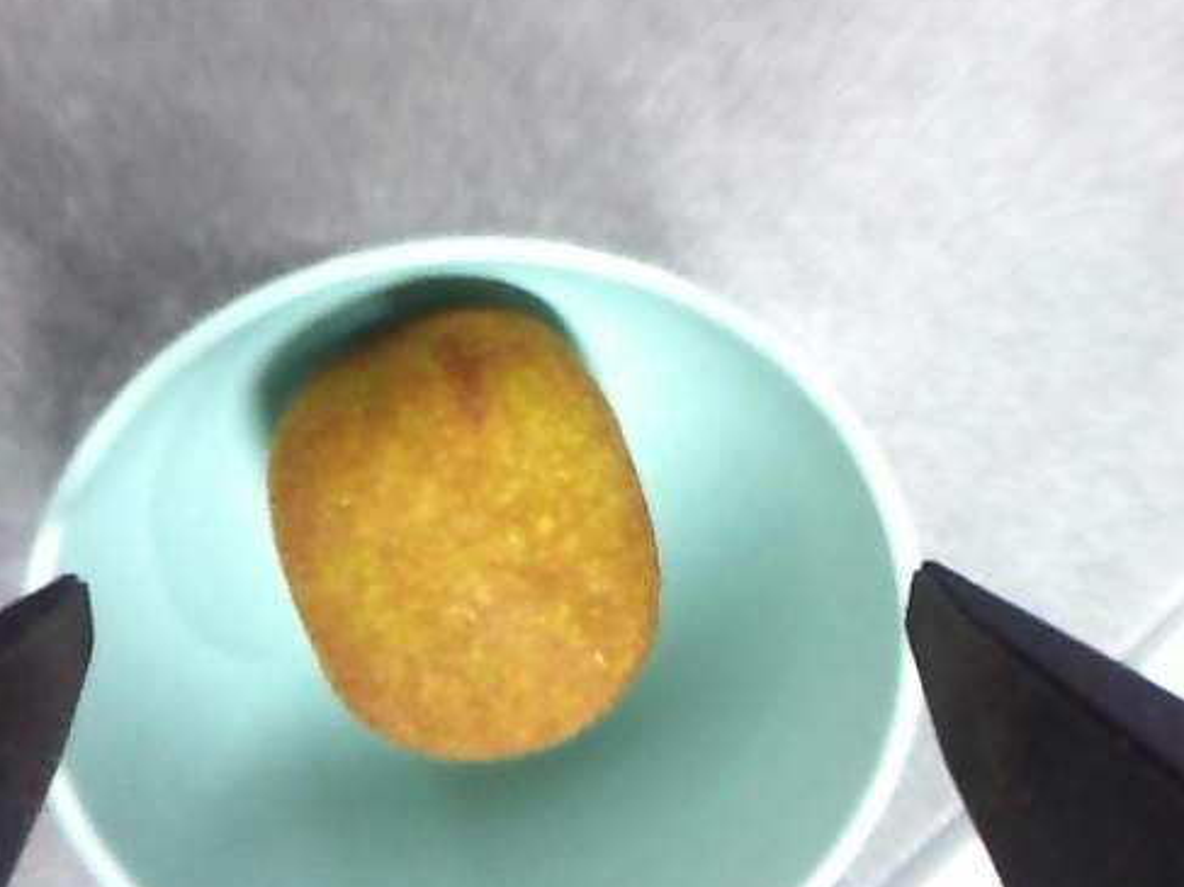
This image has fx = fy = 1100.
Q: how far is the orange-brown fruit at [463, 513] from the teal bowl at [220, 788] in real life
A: 66mm
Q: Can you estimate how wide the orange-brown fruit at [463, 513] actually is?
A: 55mm
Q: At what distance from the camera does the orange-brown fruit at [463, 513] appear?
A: 156mm
